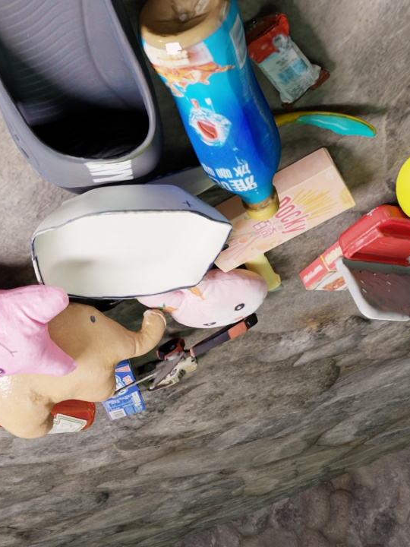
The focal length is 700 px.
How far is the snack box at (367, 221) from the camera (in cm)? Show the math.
Edges: (309, 290), (398, 207)
Physical span: about 15.0 cm
Span in pixels = sqrt((398 - 309)^2 + (290 - 207)^2) = 122 px
Depth = focal length * physical span / span in pixels = 700 * 15.0 / 122 = 86.1 cm
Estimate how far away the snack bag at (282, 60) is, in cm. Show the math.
Edges: (254, 19), (307, 91)
Physical span: about 6.7 cm
Span in pixels = sqrt((307 - 254)^2 + (91 - 19)^2) = 89 px
Depth = focal length * physical span / span in pixels = 700 * 6.7 / 89 = 52.7 cm
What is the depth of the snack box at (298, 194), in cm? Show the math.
Edges: (215, 262), (349, 190)
Physical span: about 15.5 cm
Span in pixels = sqrt((349 - 215)^2 + (262 - 190)^2) = 152 px
Depth = focal length * physical span / span in pixels = 700 * 15.5 / 152 = 71.4 cm
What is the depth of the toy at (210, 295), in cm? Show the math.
Edges: (137, 300), (267, 287)
Physical span: about 15.2 cm
Span in pixels = sqrt((267 - 137)^2 + (300 - 287)^2) = 131 px
Depth = focal length * physical span / span in pixels = 700 * 15.2 / 131 = 81.2 cm
